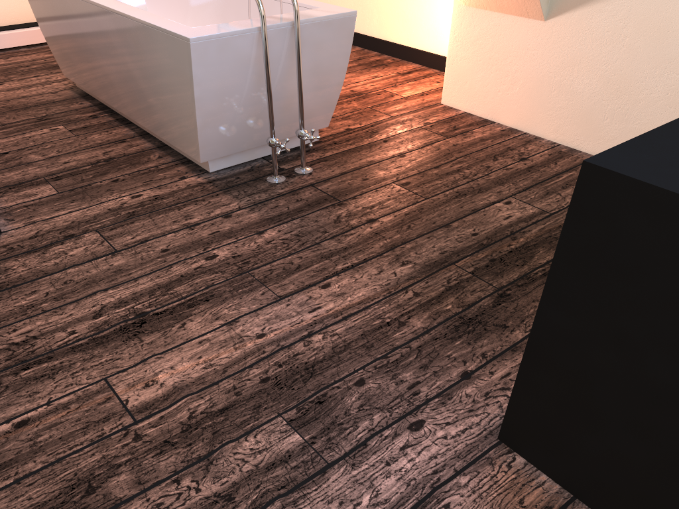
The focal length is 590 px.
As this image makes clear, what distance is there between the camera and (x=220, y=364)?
5.61 feet

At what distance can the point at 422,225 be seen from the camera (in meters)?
2.36

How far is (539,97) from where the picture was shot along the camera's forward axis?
3044mm

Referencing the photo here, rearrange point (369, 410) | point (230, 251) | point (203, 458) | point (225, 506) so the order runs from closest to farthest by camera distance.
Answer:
point (225, 506) < point (203, 458) < point (369, 410) < point (230, 251)

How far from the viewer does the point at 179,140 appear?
2688mm

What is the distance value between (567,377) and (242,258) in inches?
50.9

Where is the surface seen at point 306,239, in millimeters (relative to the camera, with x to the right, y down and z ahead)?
(-127, -148, 2269)

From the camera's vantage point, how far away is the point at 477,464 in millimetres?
1437

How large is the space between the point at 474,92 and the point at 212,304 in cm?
218

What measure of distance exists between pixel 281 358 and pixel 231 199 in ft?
3.40

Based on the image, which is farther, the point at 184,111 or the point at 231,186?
the point at 231,186

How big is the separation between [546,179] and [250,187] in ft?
4.45

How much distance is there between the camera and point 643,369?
1.05 metres

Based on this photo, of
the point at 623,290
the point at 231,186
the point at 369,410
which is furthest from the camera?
the point at 231,186

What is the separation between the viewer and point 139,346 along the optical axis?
1.77 metres

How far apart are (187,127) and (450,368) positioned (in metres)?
1.58

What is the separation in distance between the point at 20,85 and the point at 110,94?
3.82 feet

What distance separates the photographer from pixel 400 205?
250 cm

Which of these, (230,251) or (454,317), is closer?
(454,317)

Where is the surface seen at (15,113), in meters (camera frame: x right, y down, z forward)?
(-1.89, -0.96, 3.43)

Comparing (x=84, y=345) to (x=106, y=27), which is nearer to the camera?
(x=84, y=345)

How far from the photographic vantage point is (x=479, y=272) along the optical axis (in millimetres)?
2087

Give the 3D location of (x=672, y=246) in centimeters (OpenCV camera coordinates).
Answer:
(51, -5, 91)
